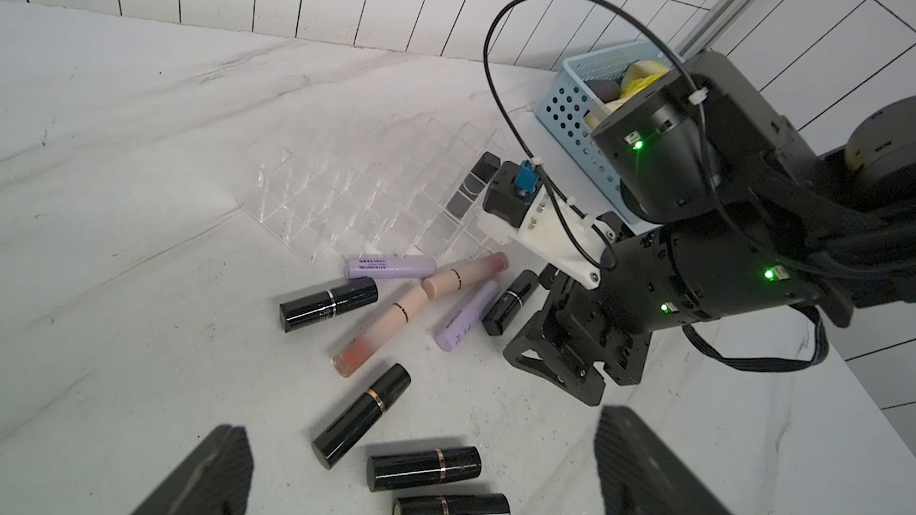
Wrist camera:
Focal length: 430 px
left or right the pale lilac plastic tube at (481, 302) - right
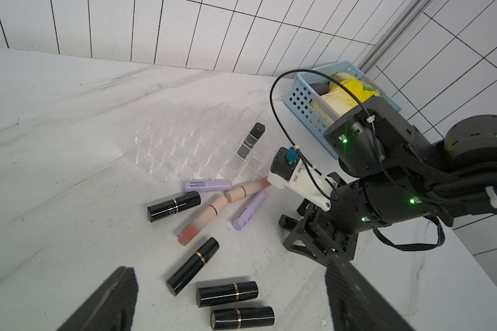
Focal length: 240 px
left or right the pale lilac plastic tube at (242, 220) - right
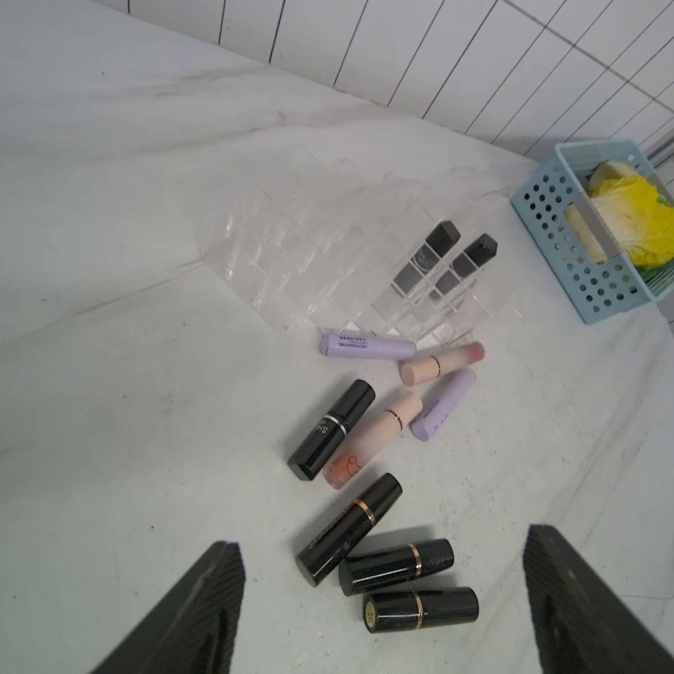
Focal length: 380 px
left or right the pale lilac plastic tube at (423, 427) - right
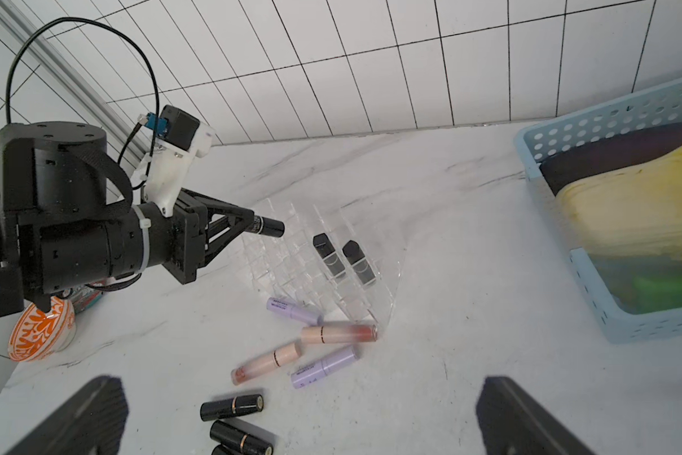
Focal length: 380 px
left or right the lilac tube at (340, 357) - right
